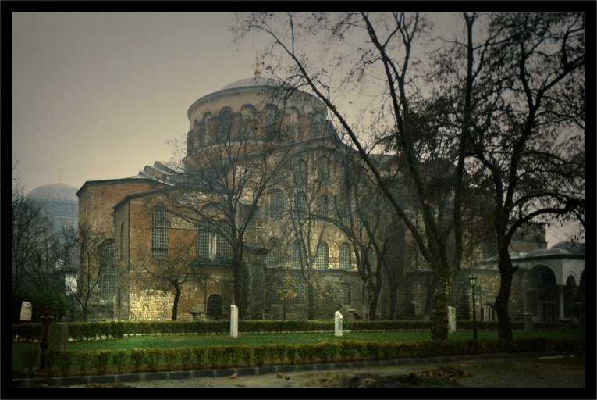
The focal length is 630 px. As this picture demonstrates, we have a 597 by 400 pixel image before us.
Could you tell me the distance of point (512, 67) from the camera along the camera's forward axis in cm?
1192

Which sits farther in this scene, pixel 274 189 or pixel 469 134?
pixel 274 189

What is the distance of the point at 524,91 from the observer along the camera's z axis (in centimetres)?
1201

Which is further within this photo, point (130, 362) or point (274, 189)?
point (274, 189)

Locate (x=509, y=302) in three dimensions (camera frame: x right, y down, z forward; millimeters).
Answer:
(4945, 2408, 14820)

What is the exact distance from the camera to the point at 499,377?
10109 mm

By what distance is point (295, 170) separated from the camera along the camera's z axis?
15438 millimetres

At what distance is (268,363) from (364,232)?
265 inches

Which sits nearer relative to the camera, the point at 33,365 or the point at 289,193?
the point at 33,365

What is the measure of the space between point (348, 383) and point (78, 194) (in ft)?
20.4

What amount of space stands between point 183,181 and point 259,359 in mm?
7065

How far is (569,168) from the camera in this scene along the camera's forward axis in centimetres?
1141

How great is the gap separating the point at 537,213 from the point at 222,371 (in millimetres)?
6870

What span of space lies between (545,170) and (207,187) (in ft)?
28.9

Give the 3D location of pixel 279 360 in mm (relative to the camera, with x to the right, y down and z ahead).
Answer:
(-318, 2720, 10711)

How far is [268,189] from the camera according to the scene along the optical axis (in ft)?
51.3

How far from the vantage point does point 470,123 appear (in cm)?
1261

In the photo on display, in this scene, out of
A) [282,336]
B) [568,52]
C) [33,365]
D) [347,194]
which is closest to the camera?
[33,365]

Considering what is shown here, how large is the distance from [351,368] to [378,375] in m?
0.76

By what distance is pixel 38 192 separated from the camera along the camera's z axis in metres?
11.1

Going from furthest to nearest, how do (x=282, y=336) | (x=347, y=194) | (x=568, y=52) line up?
1. (x=347, y=194)
2. (x=282, y=336)
3. (x=568, y=52)

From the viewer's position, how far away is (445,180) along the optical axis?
45.4 ft

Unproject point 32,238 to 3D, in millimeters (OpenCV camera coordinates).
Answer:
(-4879, 708, 11578)
